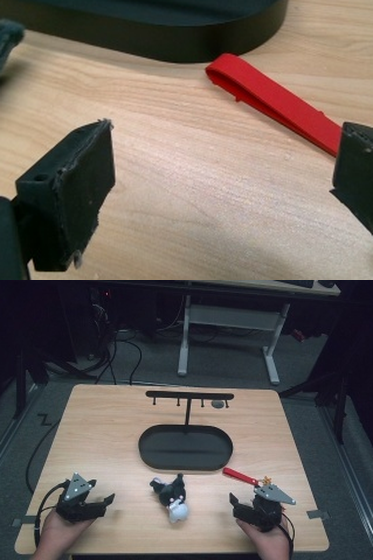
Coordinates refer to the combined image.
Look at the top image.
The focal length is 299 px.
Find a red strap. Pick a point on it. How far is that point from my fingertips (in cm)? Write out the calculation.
Where the fingertips would meet: at (223, 144), depth ≈ 11.2 cm
Red strap: at (276, 100), depth ≈ 16.8 cm
Ahead = object depth - fingertip depth = 16.8 - 11.2 = 5.6 cm
Right of the fingertips ≈ 3.4 cm
Down from the fingertips ≈ -2.1 cm
Straight-line distance = √(ahead² + right² + down²) = √(5.6² + 3.4² + (-2.1)²) = 6.9 cm
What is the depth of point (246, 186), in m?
0.148
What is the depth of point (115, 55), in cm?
21.3
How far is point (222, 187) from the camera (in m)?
0.148
